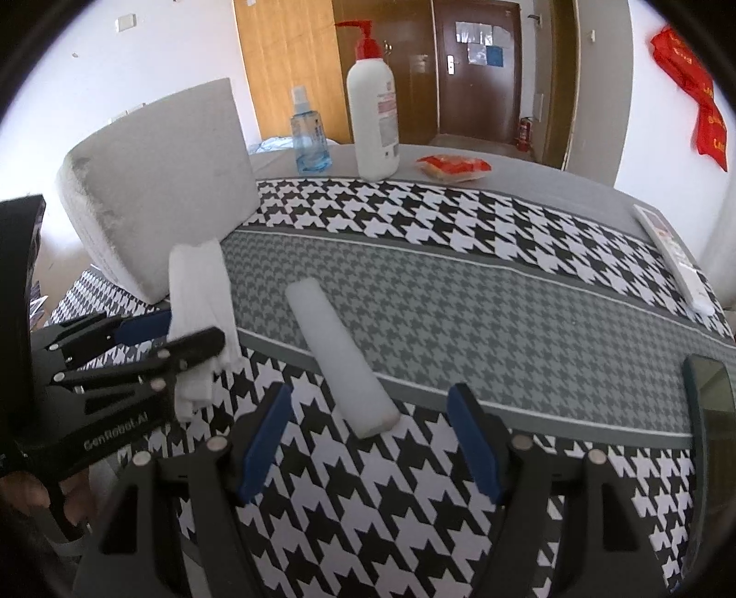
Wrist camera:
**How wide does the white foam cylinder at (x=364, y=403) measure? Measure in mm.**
21mm.

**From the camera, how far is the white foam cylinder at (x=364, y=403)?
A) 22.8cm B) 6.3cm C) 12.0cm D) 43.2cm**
C) 12.0cm

